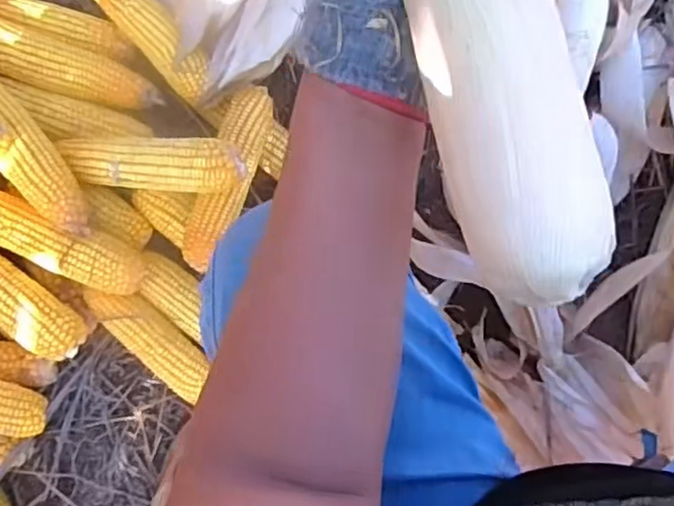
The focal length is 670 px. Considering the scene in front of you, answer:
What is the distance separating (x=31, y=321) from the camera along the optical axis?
2.209 feet

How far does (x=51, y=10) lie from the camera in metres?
0.772

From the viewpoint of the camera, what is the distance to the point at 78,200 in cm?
68.0

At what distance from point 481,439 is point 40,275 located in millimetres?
519

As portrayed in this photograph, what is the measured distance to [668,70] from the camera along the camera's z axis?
76.7 cm

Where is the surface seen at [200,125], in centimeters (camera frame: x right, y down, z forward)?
(-16.9, -15.6, 81.5)

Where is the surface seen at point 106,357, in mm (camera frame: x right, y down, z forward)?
(-265, 119, 753)

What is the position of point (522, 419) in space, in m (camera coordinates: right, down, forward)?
(0.196, 0.178, 0.728)

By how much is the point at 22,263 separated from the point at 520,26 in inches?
24.80

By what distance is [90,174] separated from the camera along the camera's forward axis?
70.4 centimetres

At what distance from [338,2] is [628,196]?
0.611m

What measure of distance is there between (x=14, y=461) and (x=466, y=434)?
0.516m

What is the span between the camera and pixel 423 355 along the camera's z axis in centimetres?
40.8

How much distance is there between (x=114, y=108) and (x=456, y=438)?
539 mm

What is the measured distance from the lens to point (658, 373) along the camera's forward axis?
0.716m

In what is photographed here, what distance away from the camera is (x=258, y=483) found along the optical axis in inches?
11.20

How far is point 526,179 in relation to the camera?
0.842ft
